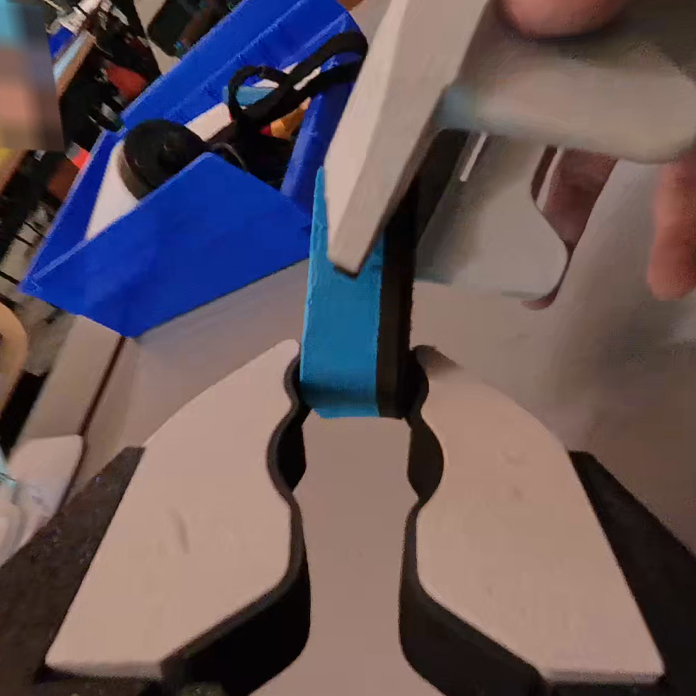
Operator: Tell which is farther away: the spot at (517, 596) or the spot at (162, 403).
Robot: The spot at (162, 403).
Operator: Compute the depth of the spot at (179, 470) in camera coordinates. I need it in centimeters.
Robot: 8.7 centimeters.
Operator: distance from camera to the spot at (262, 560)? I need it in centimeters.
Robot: 7.2 centimeters.
